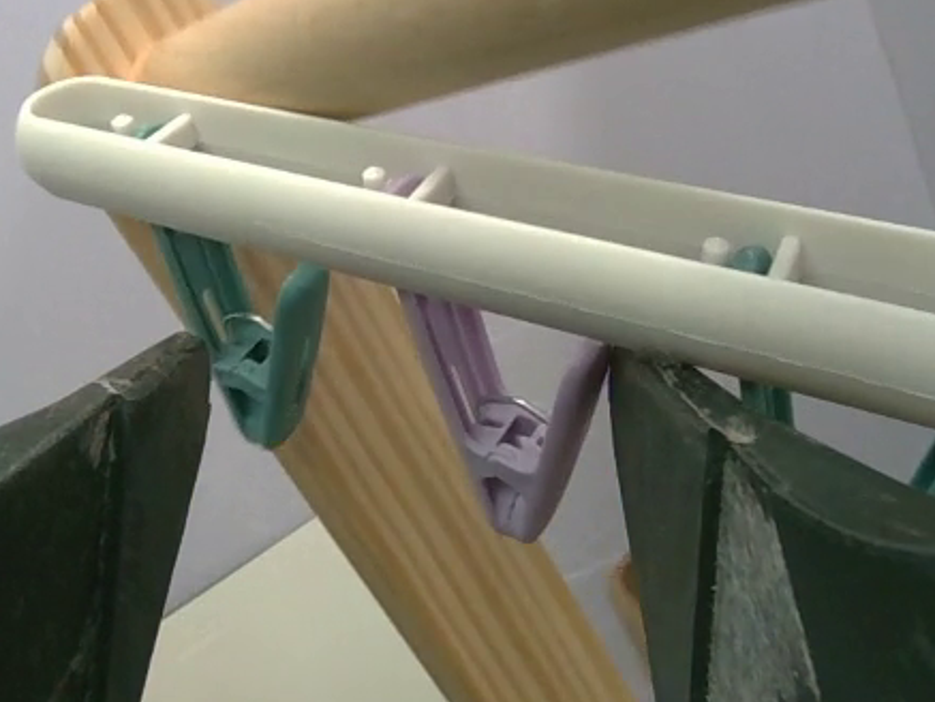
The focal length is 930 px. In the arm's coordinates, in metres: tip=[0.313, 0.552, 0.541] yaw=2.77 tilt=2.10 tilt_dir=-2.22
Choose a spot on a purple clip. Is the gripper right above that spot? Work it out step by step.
Purple clip: pixel (523, 448)
Where the gripper would land: (404, 354)
Gap right in the picture ~ 0.010 m
Gap up in the picture ~ 0.000 m
Picture right, in the arm's axes = (cos(yaw), sin(yaw)) = (cos(2.77), sin(2.77)) = (-0.932, 0.363)
Picture up, in the arm's axes = (-sin(yaw), cos(yaw)) = (-0.363, -0.932)
Move = gap right * picture right + gap up * picture up = 0.010 * (-0.932, 0.363) + 0.000 * (-0.363, -0.932) = (-0.009, 0.004) m
Target = tip + move = (0.313, 0.552) + (-0.009, 0.004) = (0.304, 0.556) m
Distance to move = sqrt((-0.009)**2 + 0.004**2) = 0.010 m
Lined up (within 0.02 m)? 0.010 < 0.02, so yes
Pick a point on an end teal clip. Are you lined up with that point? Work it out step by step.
End teal clip: pixel (266, 354)
Where the gripper would land: (404, 354)
Gap right in the picture ~ -0.028 m
Gap up in the picture ~ 0.022 m
Picture right, in the arm's axes = (cos(yaw), sin(yaw)) = (cos(2.77), sin(2.77)) = (-0.932, 0.363)
Picture up, in the arm's axes = (-sin(yaw), cos(yaw)) = (-0.363, -0.932)
Move = gap right * picture right + gap up * picture up = -0.028 * (-0.932, 0.363) + 0.022 * (-0.363, -0.932) = (0.018, -0.031) m
Target = tip + move = (0.313, 0.552) + (0.018, -0.031) = (0.331, 0.521) m
Distance to move = sqrt(0.018**2 + (-0.031)**2) = 0.036 m
Lined up (within 0.02 m)? 0.036 >= 0.02, so no
